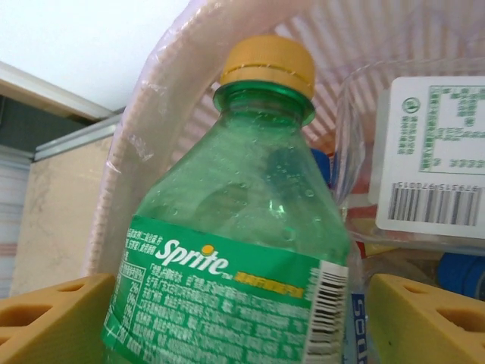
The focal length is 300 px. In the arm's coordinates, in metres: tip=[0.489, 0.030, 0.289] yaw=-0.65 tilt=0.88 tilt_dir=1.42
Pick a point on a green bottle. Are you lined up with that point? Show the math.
Green bottle: at (258, 228)
Going straight down, the gripper lands at: (242, 287)
Gap right in the picture: about 0.020 m
Gap up in the picture: about 0.015 m
Picture right, in the arm's axes = (cos(yaw), sin(yaw)) = (cos(-0.65), sin(-0.65)) = (0.796, -0.605)
Picture up, in the arm's axes = (-sin(yaw), cos(yaw)) = (0.605, 0.796)
Move = gap right * picture right + gap up * picture up = 0.020 * (0.796, -0.605) + 0.015 * (0.605, 0.796) = (0.025, 0.000) m
Goal = tip + move = (0.489, 0.030) + (0.025, 0.000) = (0.514, 0.030) m
Length of the move = sqrt(0.025^2 + 0.000^2) = 0.025 m
Lined up (within 0.02 m)? 0.025 >= 0.02, so no
